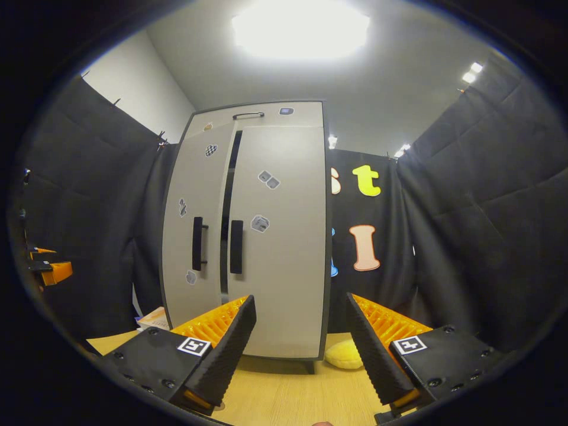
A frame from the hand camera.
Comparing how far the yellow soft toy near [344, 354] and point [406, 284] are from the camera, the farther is point [406, 284].
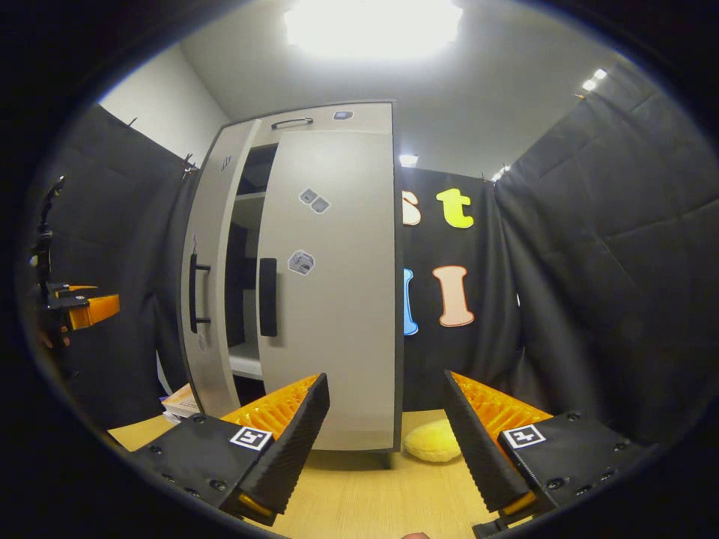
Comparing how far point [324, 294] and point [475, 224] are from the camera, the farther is point [475, 224].
